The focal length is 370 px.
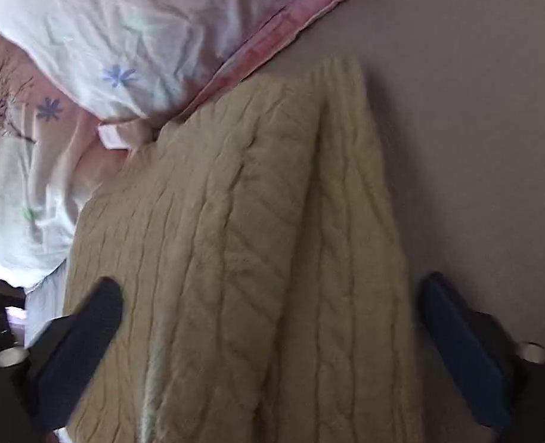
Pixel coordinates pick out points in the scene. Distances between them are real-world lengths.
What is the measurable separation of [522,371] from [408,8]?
15.6cm

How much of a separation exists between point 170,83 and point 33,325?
612 mm

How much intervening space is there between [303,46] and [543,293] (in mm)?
173

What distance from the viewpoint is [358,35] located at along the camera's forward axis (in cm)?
16.2

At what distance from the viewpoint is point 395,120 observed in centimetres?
13.9

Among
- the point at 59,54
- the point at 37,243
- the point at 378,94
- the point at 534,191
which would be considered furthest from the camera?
the point at 37,243

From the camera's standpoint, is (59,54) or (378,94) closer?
(378,94)

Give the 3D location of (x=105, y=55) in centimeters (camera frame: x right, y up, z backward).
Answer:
(-10.0, 9.6, -18.5)

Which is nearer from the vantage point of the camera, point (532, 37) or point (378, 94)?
point (532, 37)

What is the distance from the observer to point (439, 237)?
11.7 centimetres

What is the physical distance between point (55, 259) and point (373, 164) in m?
0.457

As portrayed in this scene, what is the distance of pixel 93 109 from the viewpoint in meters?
0.246

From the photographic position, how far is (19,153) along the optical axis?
0.289 metres

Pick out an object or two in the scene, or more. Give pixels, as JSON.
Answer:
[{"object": "sweater", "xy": [260, 294]}]

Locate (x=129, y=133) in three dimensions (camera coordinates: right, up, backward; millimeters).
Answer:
(-109, 65, -260)

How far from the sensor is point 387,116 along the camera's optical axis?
14.3cm

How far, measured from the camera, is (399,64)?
0.468 feet

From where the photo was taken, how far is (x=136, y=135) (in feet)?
0.856
